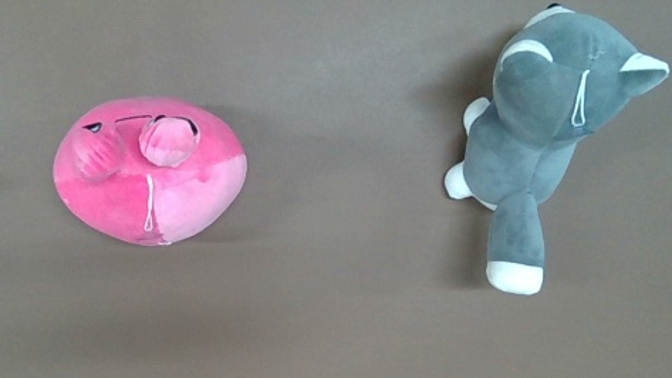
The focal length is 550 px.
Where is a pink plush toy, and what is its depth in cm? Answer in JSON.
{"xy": [149, 172], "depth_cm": 48.5}
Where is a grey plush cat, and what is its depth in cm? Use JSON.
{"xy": [543, 122], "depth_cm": 48.7}
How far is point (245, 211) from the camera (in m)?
0.642
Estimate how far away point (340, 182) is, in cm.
63.1
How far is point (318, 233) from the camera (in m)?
0.644
